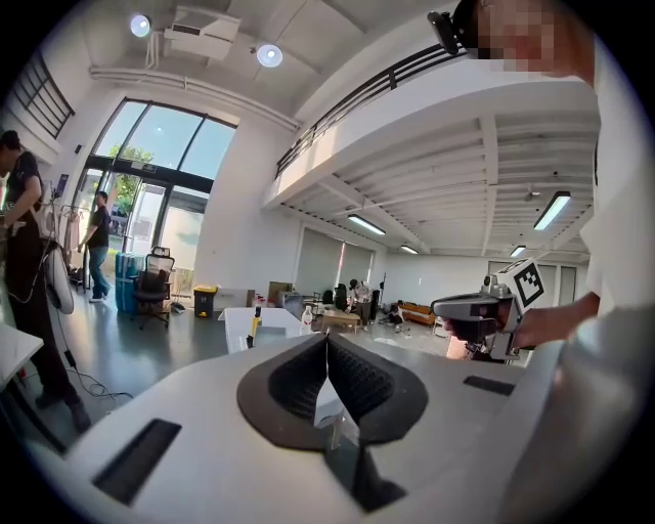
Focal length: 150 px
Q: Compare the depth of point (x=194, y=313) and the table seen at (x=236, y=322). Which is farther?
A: point (x=194, y=313)
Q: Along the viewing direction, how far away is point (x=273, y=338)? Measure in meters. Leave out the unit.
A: 0.71
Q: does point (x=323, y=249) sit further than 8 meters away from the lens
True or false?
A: false
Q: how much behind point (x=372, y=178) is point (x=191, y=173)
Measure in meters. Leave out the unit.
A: 0.51
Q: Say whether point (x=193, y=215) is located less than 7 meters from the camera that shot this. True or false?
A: true
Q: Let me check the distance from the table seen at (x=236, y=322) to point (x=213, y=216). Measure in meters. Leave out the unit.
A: 2.81
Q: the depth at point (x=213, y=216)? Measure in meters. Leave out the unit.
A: 2.77
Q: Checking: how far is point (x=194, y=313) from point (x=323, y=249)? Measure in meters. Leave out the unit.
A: 3.56
